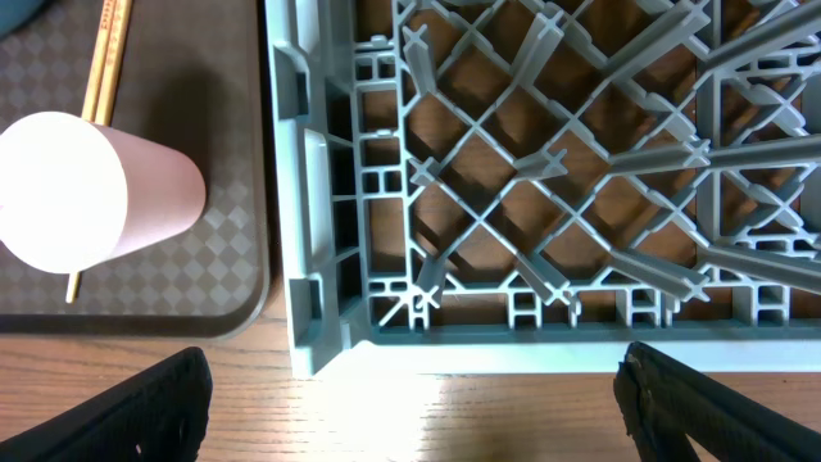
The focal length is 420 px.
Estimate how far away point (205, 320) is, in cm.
28.3
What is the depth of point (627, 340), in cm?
22.8
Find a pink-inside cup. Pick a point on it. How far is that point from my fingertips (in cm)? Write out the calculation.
Where the fingertips would meet: at (405, 382), depth ≈ 9.5 cm
Pink-inside cup: at (90, 193), depth ≈ 19.4 cm
Ahead = object depth - fingertip depth = 19.4 - 9.5 = 9.9 cm
Right of the fingertips ≈ -14.9 cm
Down from the fingertips ≈ -5.2 cm
Distance = √(ahead² + right² + down²) = √(9.9² + (-14.9)² + (-5.2)²) = 18.6 cm
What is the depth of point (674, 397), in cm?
7.4
